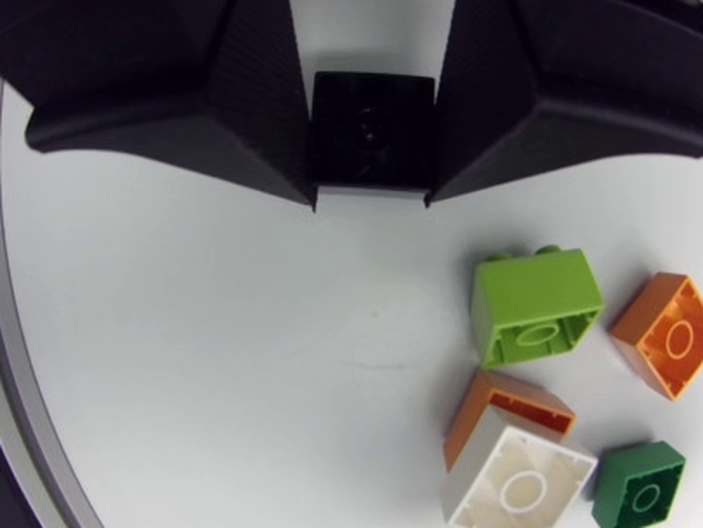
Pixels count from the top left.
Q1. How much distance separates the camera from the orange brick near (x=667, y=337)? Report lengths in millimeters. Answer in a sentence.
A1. The camera's distance to the orange brick near (x=667, y=337) comes out to 97 millimetres.

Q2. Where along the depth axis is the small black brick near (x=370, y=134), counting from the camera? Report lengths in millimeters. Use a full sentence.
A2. In this image, the depth of the small black brick near (x=370, y=134) is roughly 94 millimetres.

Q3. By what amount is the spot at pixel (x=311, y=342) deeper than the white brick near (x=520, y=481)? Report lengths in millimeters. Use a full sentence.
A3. Along the optical axis, the spot at pixel (x=311, y=342) lies beyond the white brick near (x=520, y=481) by 46 millimetres.

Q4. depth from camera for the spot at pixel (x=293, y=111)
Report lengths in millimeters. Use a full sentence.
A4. The z-distance from the camera to the spot at pixel (x=293, y=111) is 81 millimetres.

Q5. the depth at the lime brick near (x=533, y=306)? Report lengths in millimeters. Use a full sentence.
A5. Seen from the camera, the lime brick near (x=533, y=306) lies at a depth of 91 millimetres.

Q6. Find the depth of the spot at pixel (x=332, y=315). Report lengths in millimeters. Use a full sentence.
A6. The camera is separated from the spot at pixel (x=332, y=315) by 129 millimetres.

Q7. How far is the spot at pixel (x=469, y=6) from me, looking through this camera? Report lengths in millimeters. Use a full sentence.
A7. Looking through the camera, the spot at pixel (x=469, y=6) is about 66 millimetres away.

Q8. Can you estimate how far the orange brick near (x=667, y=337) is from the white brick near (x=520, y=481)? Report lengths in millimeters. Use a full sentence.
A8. The actual distance between the white brick near (x=520, y=481) and the orange brick near (x=667, y=337) is close to 70 millimetres.

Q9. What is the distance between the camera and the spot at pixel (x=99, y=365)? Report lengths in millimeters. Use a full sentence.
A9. Measured from the camera, the spot at pixel (x=99, y=365) is 142 millimetres away.

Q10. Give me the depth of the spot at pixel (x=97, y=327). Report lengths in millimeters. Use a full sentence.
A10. The z-distance from the camera to the spot at pixel (x=97, y=327) is 141 millimetres.

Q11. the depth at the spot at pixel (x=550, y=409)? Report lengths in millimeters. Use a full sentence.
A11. The estimated depth of the spot at pixel (x=550, y=409) from the camera is 101 millimetres.

